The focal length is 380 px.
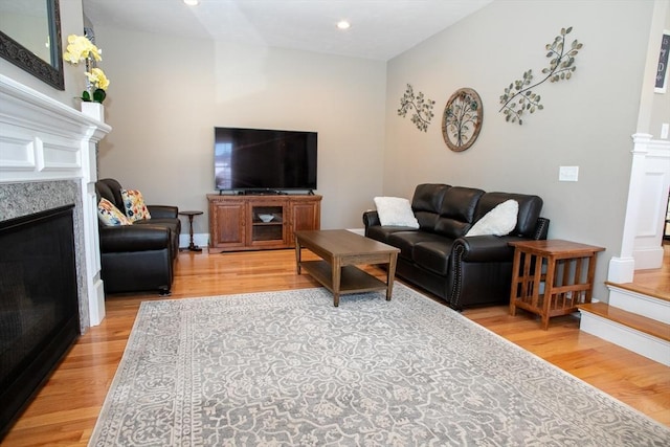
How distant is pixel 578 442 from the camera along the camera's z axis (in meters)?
1.56

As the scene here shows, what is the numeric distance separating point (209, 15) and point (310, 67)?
1.72 meters

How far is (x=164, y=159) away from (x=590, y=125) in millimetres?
4813

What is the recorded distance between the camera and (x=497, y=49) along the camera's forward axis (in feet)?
12.4

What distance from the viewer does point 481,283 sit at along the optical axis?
3025mm

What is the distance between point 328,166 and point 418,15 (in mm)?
2484

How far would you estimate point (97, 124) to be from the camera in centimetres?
252

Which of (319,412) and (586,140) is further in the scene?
(586,140)

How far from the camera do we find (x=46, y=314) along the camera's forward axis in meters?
2.05

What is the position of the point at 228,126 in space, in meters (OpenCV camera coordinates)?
(-1.50, -1.37, 5.32)

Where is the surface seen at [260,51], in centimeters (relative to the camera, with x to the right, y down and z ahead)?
(-106, -243, 534)

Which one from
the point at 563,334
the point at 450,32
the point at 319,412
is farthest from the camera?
the point at 450,32

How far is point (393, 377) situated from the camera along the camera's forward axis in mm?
2033

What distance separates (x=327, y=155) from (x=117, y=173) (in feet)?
9.59

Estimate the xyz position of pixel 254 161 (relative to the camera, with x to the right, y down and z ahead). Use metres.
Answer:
(-1.11, -0.86, 5.24)

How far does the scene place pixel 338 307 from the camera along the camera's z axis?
3.08 metres

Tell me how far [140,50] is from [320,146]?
269 centimetres

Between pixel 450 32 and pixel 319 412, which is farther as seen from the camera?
pixel 450 32

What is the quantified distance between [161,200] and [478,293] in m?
4.21

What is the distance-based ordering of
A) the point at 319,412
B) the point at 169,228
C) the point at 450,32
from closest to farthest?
the point at 319,412
the point at 169,228
the point at 450,32

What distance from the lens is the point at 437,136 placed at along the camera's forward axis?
4.80 metres

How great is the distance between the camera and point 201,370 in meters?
2.07
